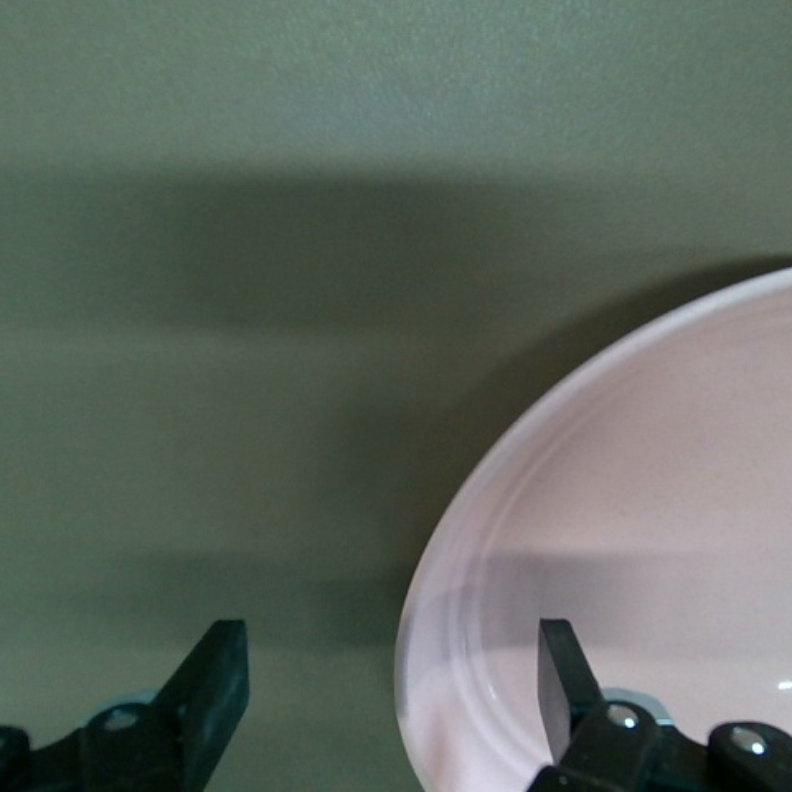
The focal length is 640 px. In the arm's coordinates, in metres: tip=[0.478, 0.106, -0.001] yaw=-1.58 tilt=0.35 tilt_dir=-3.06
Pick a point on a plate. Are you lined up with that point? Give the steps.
Plate: pixel (726, 495)
Going straight down, the gripper lands at: (392, 644)
Error right in the image ~ 0.084 m
Error up in the image ~ 0.037 m
Image right, in the arm's axes = (cos(yaw), sin(yaw)) = (cos(-1.58), sin(-1.58)) = (-0.009, -1.000)
Image up, in the arm's axes = (-sin(yaw), cos(yaw)) = (1.000, -0.009)
Move = error right * image right + error up * image up = 0.084 * (-0.009, -1.000) + 0.037 * (1.000, -0.009) = (0.036, -0.084) m
New position = tip + move = (0.478, 0.106) + (0.036, -0.084) = (0.514, 0.022) m
Distance to move = sqrt(0.036**2 + (-0.084)**2) = 0.091 m
Lined up (within 0.02 m)? 0.091 >= 0.02, so no
